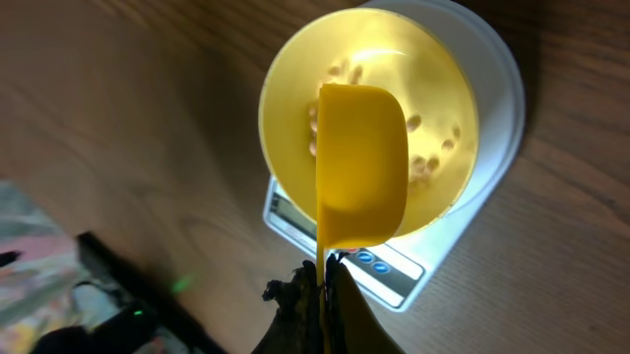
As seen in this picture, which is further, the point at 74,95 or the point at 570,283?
the point at 74,95

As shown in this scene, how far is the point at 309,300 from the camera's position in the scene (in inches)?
2.97

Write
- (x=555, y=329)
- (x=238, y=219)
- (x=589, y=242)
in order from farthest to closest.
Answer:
(x=238, y=219) > (x=555, y=329) > (x=589, y=242)

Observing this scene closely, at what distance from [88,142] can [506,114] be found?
0.53 m

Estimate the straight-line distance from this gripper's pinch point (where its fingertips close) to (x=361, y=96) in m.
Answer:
0.07

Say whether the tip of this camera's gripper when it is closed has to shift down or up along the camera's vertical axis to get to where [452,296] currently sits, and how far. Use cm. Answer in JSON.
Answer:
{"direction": "down", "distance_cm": 6.0}

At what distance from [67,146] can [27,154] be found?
6.87 inches

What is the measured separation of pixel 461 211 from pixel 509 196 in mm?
36

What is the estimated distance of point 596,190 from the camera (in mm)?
185

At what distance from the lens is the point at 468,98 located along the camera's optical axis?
0.13 meters

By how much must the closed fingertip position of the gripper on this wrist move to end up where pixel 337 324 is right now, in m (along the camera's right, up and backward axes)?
(0.005, 0.005, 0.031)

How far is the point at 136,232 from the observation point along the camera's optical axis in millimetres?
474

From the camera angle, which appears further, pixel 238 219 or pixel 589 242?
pixel 238 219

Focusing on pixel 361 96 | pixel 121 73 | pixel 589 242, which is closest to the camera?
pixel 361 96

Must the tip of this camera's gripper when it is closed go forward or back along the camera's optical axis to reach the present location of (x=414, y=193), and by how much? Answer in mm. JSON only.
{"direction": "forward", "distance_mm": 91}

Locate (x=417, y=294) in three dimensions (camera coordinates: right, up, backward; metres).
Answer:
(0.081, -0.091, -0.244)

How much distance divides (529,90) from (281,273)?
0.27m

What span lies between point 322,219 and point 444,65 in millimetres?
93

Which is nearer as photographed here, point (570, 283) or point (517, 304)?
point (570, 283)

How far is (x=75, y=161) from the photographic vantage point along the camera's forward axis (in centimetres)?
51.0

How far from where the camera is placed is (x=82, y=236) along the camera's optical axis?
1.829ft

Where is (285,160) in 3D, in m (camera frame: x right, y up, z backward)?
(-0.016, 0.009, -0.201)

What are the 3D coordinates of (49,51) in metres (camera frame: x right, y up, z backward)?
(-0.375, 0.177, -0.453)

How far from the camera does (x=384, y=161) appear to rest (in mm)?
103

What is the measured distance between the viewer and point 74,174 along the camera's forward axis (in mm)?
524

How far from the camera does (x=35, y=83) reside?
0.50 m
